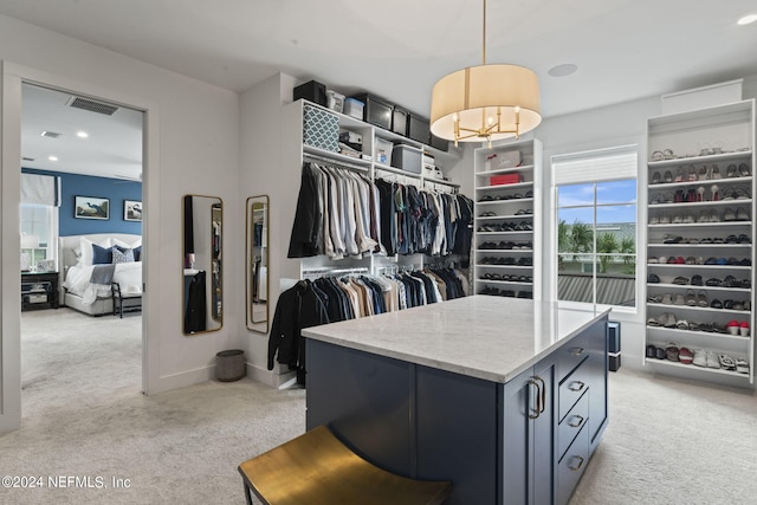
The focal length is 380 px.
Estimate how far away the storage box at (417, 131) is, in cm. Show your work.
Edges: (418, 115), (418, 142)
True size ≈ 32.4 cm
Apparent size = 142 - 115 = 27 px
Depth = focal length * true size / apparent size = 380 * 32.4 / 27 = 456.0 cm
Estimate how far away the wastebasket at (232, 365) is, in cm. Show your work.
Edges: (230, 349), (230, 382)
True size ≈ 30.4 cm
Apparent size = 382 - 349 = 33 px
Depth = focal length * true size / apparent size = 380 * 30.4 / 33 = 350.1 cm
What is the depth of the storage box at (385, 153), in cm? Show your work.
Edges: (384, 139), (384, 164)
True size ≈ 28.1 cm
Apparent size = 164 - 139 = 25 px
Depth = focal length * true size / apparent size = 380 * 28.1 / 25 = 427.1 cm
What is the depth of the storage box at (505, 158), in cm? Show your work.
Edges: (490, 162), (521, 158)
True size ≈ 39.3 cm
Apparent size = sqrt((521 - 490)^2 + (162 - 158)^2) = 31 px
Depth = focal length * true size / apparent size = 380 * 39.3 / 31 = 481.7 cm
